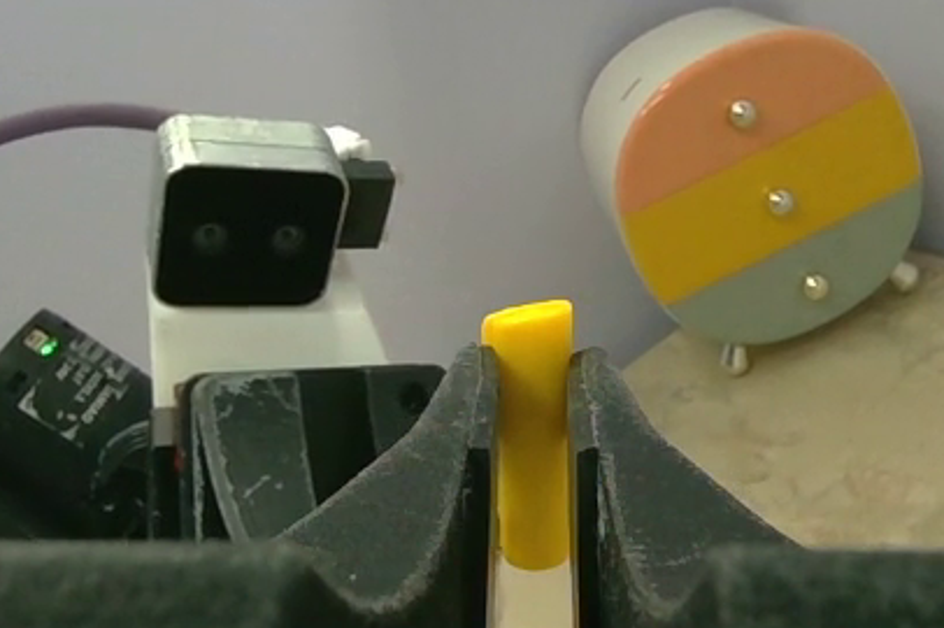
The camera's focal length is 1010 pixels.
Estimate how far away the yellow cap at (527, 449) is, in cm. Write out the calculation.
Real size ≈ 3.8 cm
Edge pixels: (527, 305), (527, 568)
Apparent size = 568 - 305 = 263 px
Depth = focal length × real size / apparent size = 1010 × 3.8 / 263 = 14.6 cm
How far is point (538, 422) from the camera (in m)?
0.14
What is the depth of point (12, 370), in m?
0.29
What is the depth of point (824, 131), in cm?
73.4
